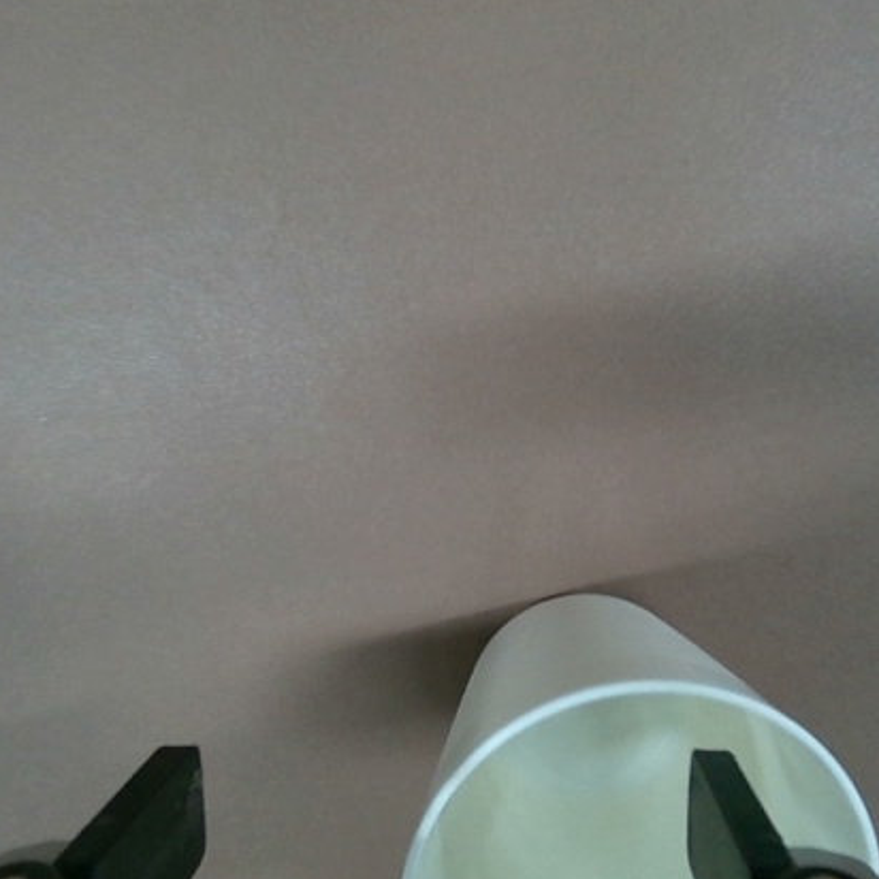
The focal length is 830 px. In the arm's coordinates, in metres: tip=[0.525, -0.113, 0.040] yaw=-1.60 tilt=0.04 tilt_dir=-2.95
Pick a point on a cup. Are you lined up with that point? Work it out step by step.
Cup: at (545, 877)
Spot straight below the gripper: (445, 795)
Error right in the image: about 0.020 m
Error up in the image: about -0.028 m
Image right, in the arm's axes = (cos(yaw), sin(yaw)) = (cos(-1.60), sin(-1.60)) = (-0.029, -1.000)
Image up, in the arm's axes = (-sin(yaw), cos(yaw)) = (1.000, -0.029)
Move = error right * image right + error up * image up = 0.020 * (-0.029, -1.000) + (-0.028) * (1.000, -0.029) = (-0.029, -0.019) m
Goal = tip + move = (0.525, -0.113) + (-0.029, -0.019) = (0.496, -0.132) m
Distance to move = sqrt((-0.029)^2 + (-0.019)^2) = 0.035 m
Lined up (within 0.02 m)? 0.035 >= 0.02, so no
